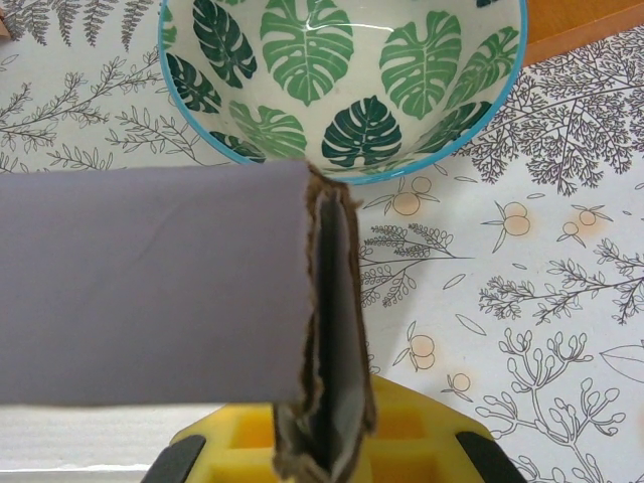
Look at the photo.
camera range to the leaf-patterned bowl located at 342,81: 17.5 cm
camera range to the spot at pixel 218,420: 6.9 cm
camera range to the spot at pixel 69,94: 19.1 cm
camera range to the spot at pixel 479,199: 17.1 cm
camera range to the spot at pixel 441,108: 15.3 cm
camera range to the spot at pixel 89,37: 19.8 cm
